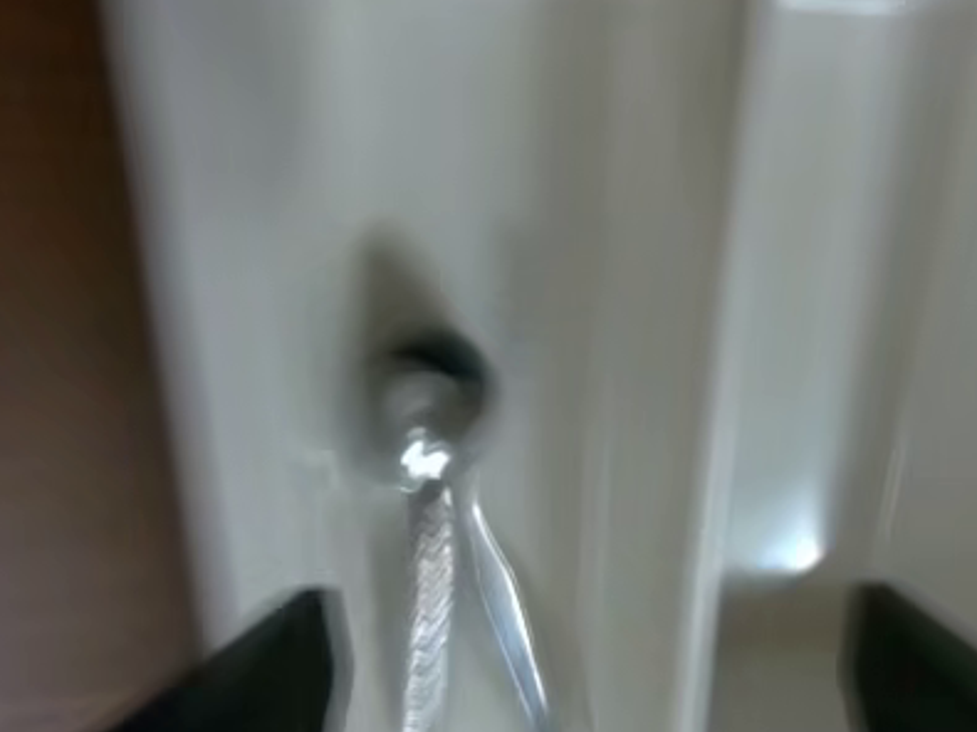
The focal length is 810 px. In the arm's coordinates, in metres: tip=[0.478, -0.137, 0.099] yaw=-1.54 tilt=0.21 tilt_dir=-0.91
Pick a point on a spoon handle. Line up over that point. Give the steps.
Spoon handle: pixel (431, 513)
Spot straight below the gripper: (522, 340)
Offset right in the image ≈ -0.023 m
Offset up in the image ≈ -0.046 m
Image right, in the arm's axes = (cos(yaw), sin(yaw)) = (cos(-1.54), sin(-1.54)) = (0.031, -1.000)
Image up, in the arm's axes = (-sin(yaw), cos(yaw)) = (1.000, 0.031)
Move = offset right × image right + offset up × image up = -0.023 × (0.031, -1.000) + (-0.046) × (1.000, 0.031) = (-0.047, 0.022) m
Goal = tip + move = (0.478, -0.137) + (-0.047, 0.022) = (0.431, -0.115) m
Distance to move = √((-0.047)² + 0.022²) = 0.052 m
Lined up before the move (within 0.02 m)? 0.052 ≥ 0.02, so no
